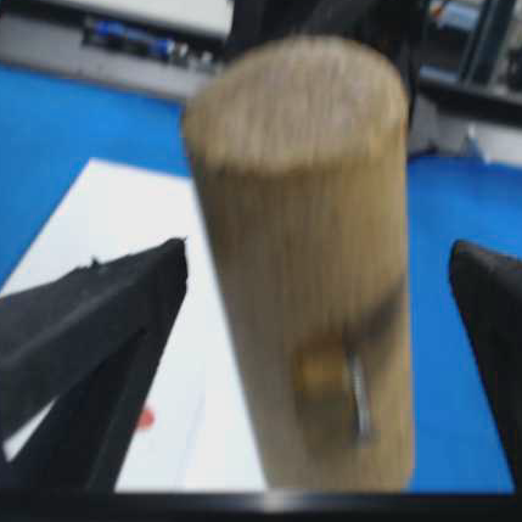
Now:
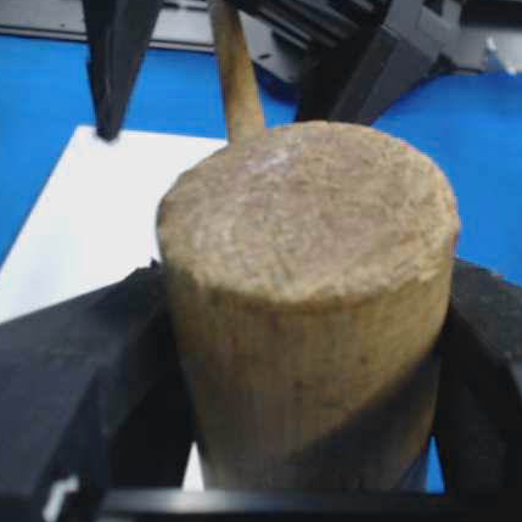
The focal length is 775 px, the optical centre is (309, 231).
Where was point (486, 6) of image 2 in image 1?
[465, 102]
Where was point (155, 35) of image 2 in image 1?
[165, 90]
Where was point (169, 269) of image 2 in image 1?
on the gripper
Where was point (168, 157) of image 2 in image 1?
[171, 198]
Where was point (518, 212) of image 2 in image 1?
hidden
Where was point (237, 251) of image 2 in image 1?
moved
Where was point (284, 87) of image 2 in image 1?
hidden
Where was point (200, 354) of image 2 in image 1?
on the gripper
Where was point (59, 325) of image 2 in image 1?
on the gripper
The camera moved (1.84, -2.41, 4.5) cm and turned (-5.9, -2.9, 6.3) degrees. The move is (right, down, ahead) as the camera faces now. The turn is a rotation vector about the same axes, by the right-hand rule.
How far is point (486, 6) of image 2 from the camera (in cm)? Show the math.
Same point in image 1: (465, 102)
Lens distortion: small
Corrected for the turn = (465, 102) rotated by (5.9, 2.9, -6.3) degrees = (490, -3)
Disparity in y = -3 - 6 = -9 px, too small to triangulate
Depth by eye ~ 78.7 cm
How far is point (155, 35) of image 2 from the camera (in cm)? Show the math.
Same point in image 1: (165, 90)
Lens distortion: small
Corrected for the turn = (165, 90) rotated by (5.9, 2.9, -6.3) degrees = (183, 22)
Disparity in x = 183 - 155 = 28 px
Pixels from centre = 183 - 309 = -126 px
Depth = (focal length * move right - pixels from centre * move ahead) / disparity = (775 * 1.84 - (-126) * 4.5) / 28 = (1426 - (-567)) / 28 = 1993 / 28 = 71.2 cm
